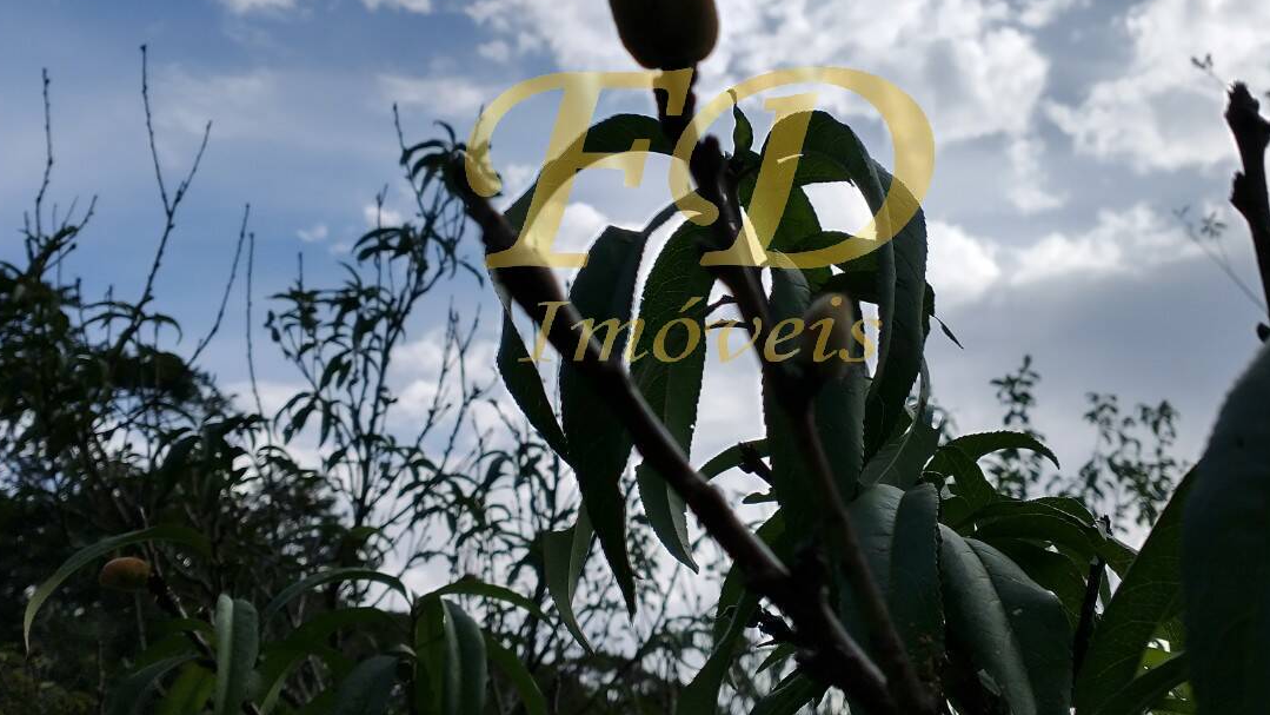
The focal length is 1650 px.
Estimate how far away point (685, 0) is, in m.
0.428
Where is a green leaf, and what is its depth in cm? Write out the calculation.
Position in the image: (587, 401)
Edge pixels: (611, 226), (630, 611)
Span in pixels = sqrt((630 - 611)^2 + (611 - 226)^2) = 385 px
Actual span ≈ 10.5 cm
Depth = focal length * actual span / span in pixels = 1650 * 10.5 / 385 = 45.0 cm
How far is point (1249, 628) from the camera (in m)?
0.302
